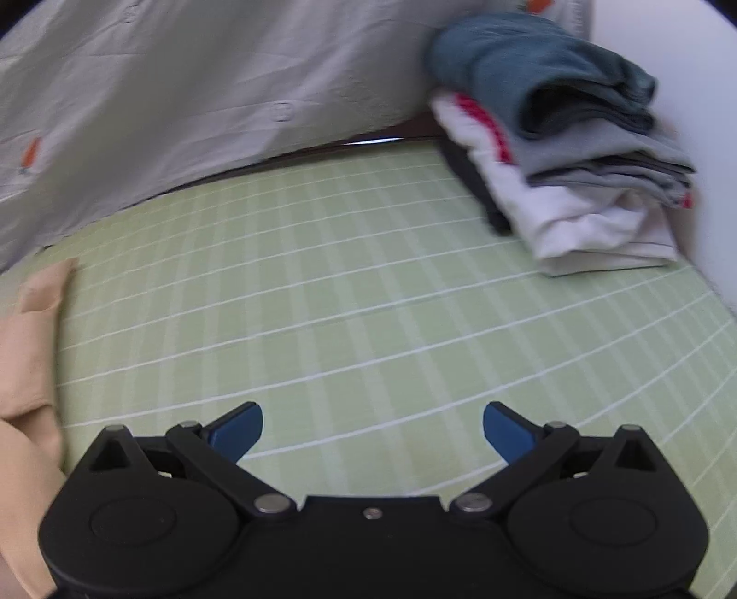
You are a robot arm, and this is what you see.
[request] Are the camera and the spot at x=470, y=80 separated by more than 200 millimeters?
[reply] Yes.
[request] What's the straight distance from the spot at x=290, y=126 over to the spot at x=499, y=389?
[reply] In the real scene, the spot at x=290, y=126 and the spot at x=499, y=389 are separated by 401 millimeters, point to point.
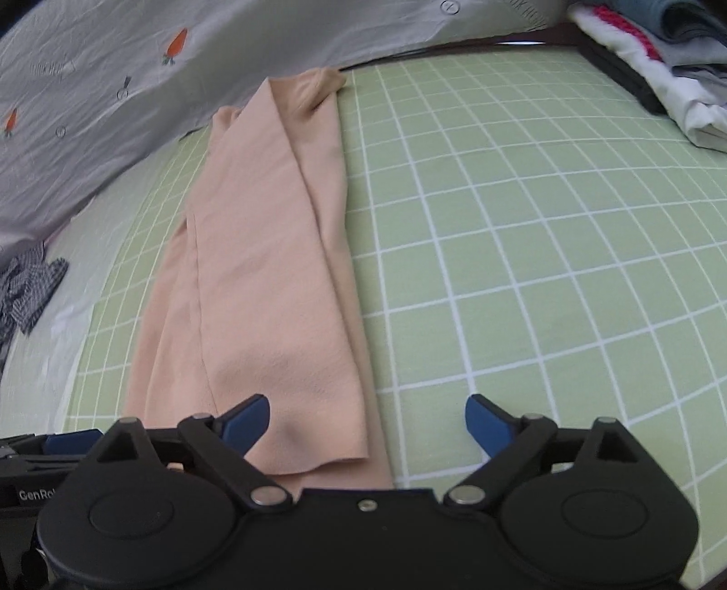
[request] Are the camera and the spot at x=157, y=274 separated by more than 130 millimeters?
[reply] Yes.
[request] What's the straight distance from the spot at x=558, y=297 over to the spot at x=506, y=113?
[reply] In the real scene, the spot at x=558, y=297 and the spot at x=506, y=113 are separated by 221 millimeters, point to point.
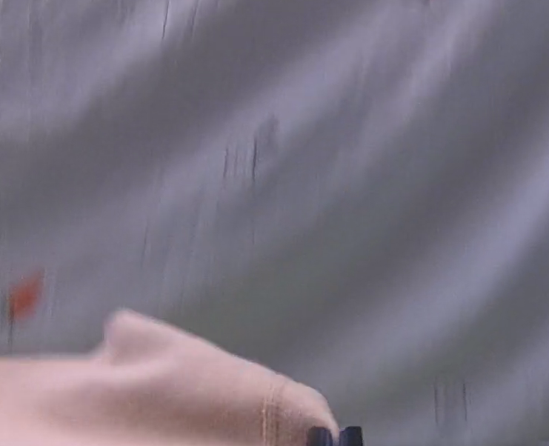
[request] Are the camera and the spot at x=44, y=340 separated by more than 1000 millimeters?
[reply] No.
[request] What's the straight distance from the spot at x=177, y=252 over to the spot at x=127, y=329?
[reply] In the real scene, the spot at x=177, y=252 and the spot at x=127, y=329 are separated by 316 millimeters, point to point.
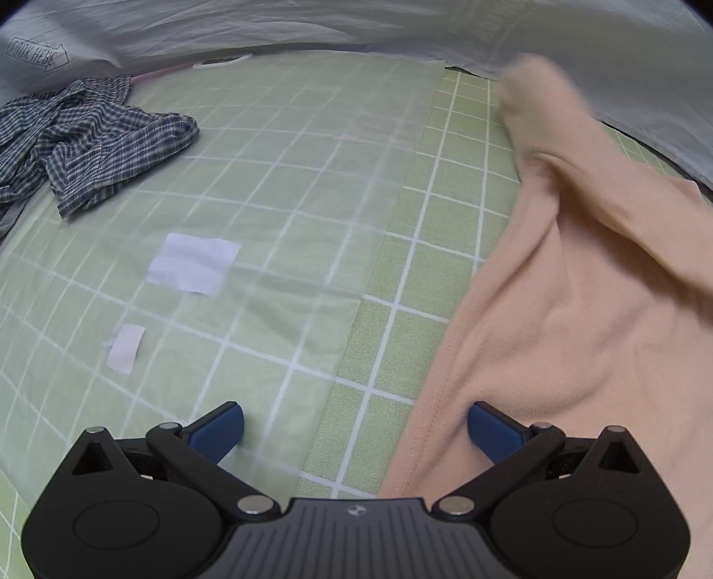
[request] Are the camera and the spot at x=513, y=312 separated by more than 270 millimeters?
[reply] No.
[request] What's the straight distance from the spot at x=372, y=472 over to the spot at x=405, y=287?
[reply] In the real scene, the spot at x=372, y=472 and the spot at x=405, y=287 are separated by 95 millimeters, point to point.
